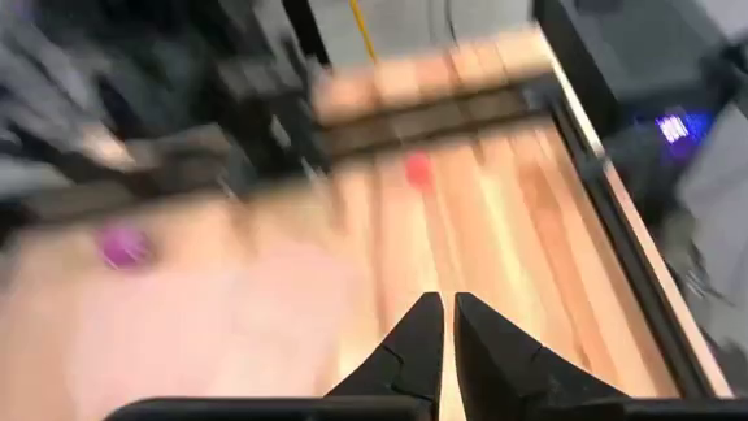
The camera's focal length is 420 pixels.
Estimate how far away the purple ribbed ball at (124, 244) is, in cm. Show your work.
Physical span ≈ 5.5 cm
Endpoints: (124, 222), (124, 269)
Span in pixels = 269 - 222 = 47 px
Distance from the camera = focal length × physical span / span in pixels = 420 × 5.5 / 47 = 49.1 cm
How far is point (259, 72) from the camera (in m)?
0.297
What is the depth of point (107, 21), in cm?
26.2
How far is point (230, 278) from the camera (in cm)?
46.8
